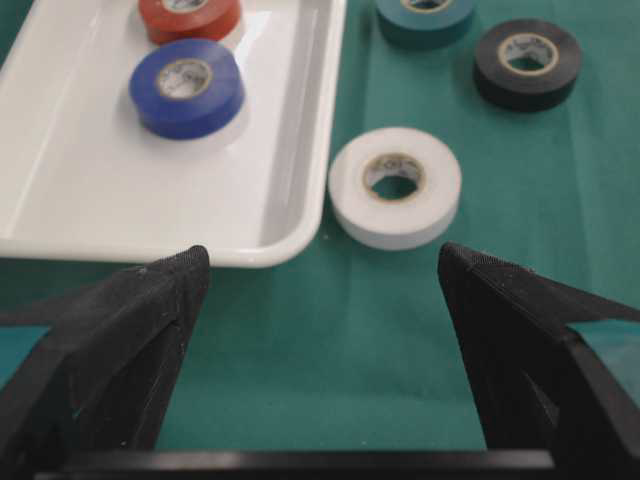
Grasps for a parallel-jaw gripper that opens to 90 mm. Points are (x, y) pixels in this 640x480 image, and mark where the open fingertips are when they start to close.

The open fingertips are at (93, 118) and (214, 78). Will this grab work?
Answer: No

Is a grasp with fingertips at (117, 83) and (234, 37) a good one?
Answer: No

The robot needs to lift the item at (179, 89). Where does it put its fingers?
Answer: [[127, 116], [251, 72]]

